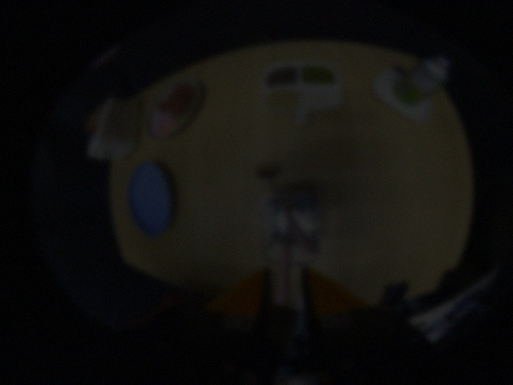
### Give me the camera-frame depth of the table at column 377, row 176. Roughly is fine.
24 cm

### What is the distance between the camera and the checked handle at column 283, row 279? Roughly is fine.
18 cm

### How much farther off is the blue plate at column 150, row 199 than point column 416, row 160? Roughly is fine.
21 cm

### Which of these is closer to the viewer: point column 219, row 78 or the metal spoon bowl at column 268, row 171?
The metal spoon bowl at column 268, row 171

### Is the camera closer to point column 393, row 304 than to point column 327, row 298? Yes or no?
No

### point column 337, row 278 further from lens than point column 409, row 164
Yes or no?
Yes

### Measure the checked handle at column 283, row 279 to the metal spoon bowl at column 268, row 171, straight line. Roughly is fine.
19 cm

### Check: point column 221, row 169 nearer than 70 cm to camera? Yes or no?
Yes

